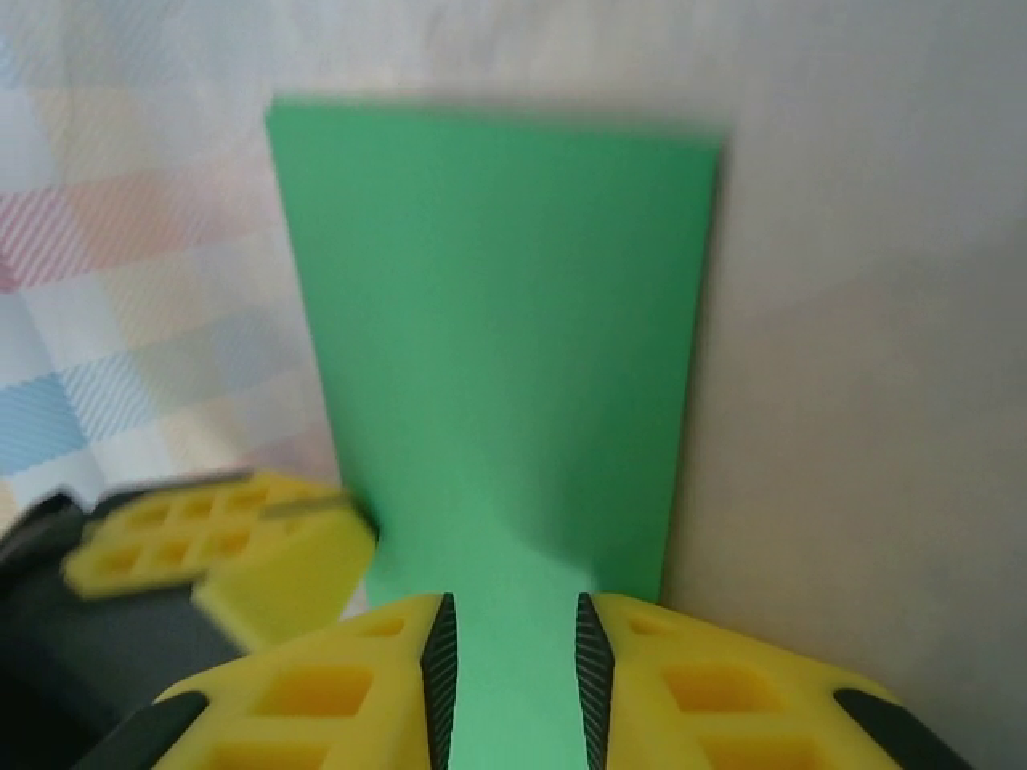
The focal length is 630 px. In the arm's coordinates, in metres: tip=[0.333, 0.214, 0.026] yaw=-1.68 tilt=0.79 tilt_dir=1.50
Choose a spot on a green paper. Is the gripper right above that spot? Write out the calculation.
Green paper: pixel (498, 321)
Where the gripper would land: (581, 572)
Error right in the picture ≈ -0.018 m
Error up in the picture ≈ 0.038 m
Picture right, in the arm's axes = (cos(yaw), sin(yaw)) = (cos(-1.68), sin(-1.68)) = (-0.109, -0.994)
Picture up, in the arm's axes = (-sin(yaw), cos(yaw)) = (0.994, -0.109)
Move = error right * picture right + error up * picture up = -0.018 * (-0.109, -0.994) + 0.038 * (0.994, -0.109) = (0.040, 0.014) m
Target = tip + move = (0.333, 0.214) + (0.040, 0.014) = (0.373, 0.228) m
Length of the move = sqrt(0.040^2 + 0.014^2) = 0.042 m
Lined up (within 0.02 m)? 0.042 >= 0.02, so no
